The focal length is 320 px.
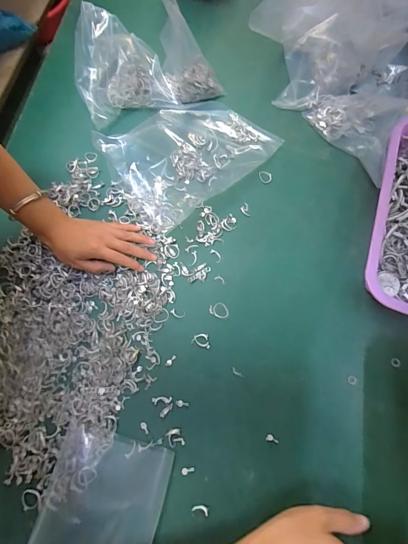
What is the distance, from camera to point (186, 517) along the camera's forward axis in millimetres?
438

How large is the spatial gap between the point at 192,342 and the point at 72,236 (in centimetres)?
23.1

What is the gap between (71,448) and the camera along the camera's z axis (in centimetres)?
45.0

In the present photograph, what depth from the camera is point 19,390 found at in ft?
1.516

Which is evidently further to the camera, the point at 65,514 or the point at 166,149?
the point at 166,149

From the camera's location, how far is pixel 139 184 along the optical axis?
515 mm

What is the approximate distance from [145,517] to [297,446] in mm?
202

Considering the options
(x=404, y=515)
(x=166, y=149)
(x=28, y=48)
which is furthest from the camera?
(x=28, y=48)

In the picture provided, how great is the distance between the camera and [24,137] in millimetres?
519

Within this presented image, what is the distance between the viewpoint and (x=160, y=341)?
1.576ft

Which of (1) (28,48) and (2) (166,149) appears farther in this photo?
(1) (28,48)

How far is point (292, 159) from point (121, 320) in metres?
0.390

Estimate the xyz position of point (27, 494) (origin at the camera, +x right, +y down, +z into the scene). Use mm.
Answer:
(-217, 265, 445)

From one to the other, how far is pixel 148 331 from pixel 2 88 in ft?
4.242

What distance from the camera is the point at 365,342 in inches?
18.78

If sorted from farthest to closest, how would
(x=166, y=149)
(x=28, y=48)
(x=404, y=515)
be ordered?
(x=28, y=48), (x=166, y=149), (x=404, y=515)

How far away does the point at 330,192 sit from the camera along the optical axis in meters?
0.527

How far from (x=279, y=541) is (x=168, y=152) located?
50.8 cm

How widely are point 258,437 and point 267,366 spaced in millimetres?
85

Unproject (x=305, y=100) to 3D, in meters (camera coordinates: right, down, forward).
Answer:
(0.185, -0.315, 0.534)

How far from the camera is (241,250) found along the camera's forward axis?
505mm

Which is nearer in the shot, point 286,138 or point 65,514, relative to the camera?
point 65,514

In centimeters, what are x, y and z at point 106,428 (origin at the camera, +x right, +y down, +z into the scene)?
(-12.7, 19.5, 45.5)
